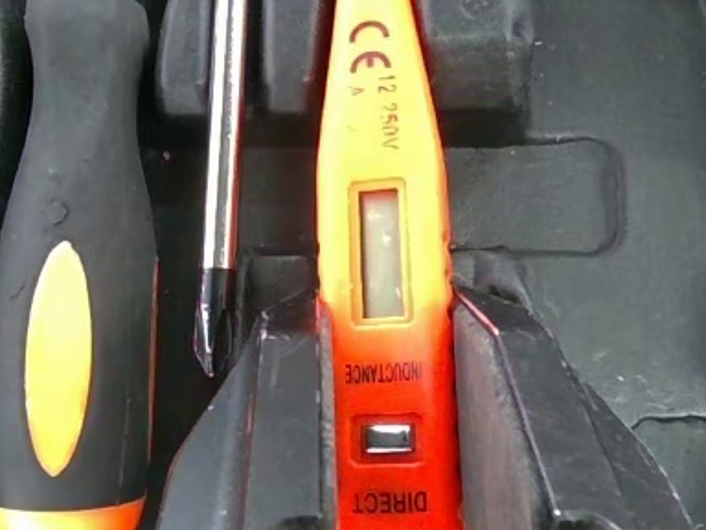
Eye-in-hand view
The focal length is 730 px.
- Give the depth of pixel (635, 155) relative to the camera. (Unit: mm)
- Close to 116 mm.
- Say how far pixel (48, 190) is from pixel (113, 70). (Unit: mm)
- It's about 20 mm.
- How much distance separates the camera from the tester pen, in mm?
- Estimated at 95 mm.
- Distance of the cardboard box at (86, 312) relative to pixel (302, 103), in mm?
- There isn't a cardboard box in this view.
